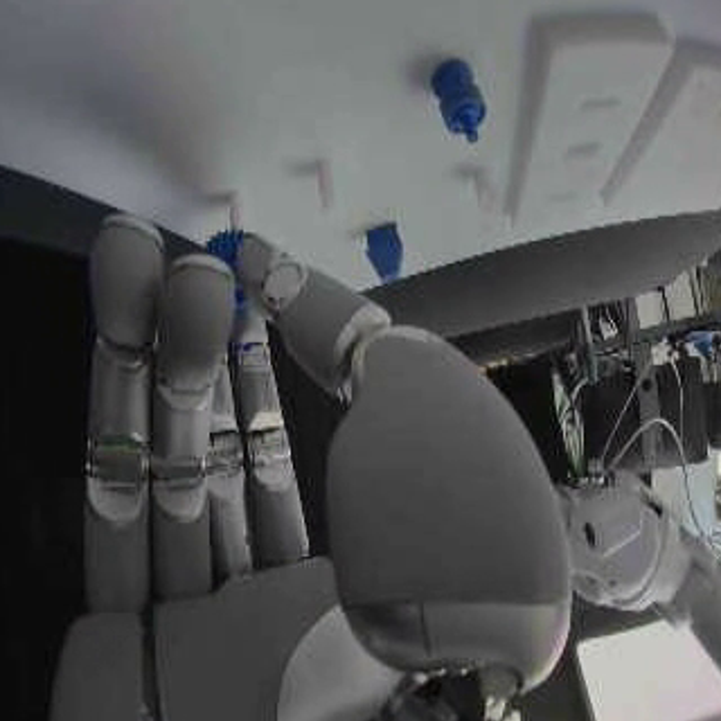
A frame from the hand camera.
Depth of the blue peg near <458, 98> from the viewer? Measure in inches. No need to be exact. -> About 3in.
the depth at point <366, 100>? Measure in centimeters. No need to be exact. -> Depth: 9cm.
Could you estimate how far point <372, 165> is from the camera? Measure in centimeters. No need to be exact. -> It's 12cm away.
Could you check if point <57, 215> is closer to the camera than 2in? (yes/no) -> no
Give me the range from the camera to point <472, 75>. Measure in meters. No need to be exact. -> About 0.08m.
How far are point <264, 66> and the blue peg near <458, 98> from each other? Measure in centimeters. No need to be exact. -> Best guess: 6cm.
